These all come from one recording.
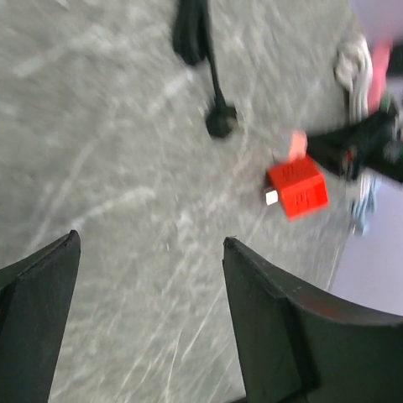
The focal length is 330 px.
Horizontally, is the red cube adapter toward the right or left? Right.
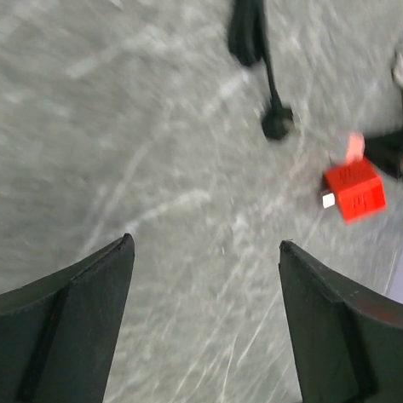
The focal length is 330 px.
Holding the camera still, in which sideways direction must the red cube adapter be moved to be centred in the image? Left.
